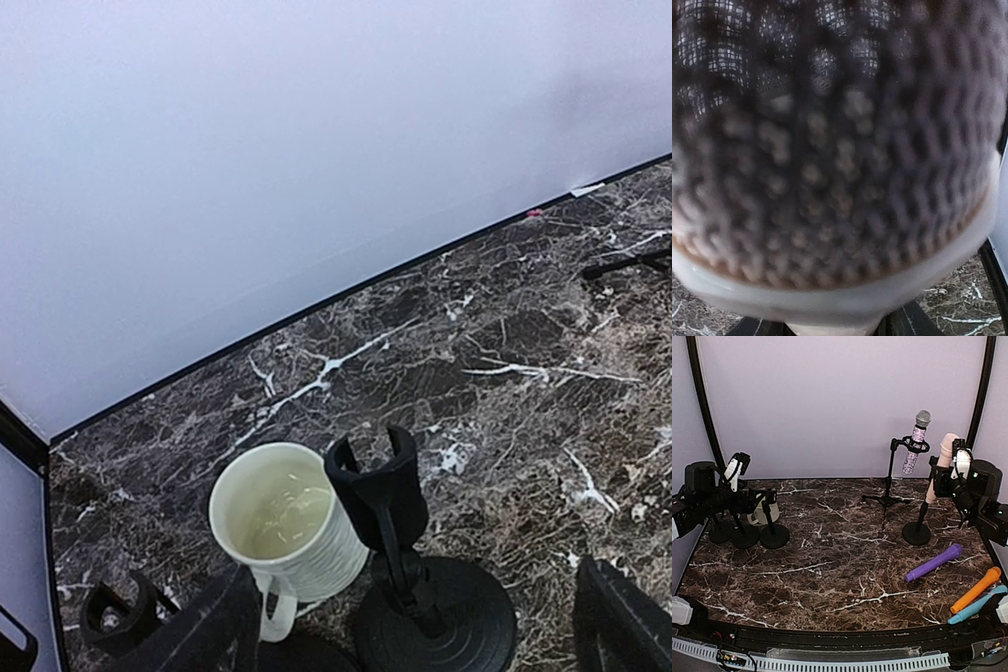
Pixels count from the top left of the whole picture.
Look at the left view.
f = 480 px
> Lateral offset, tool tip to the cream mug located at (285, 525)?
left: 0.101 m
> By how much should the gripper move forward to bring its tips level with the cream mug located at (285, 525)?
approximately 0.203 m
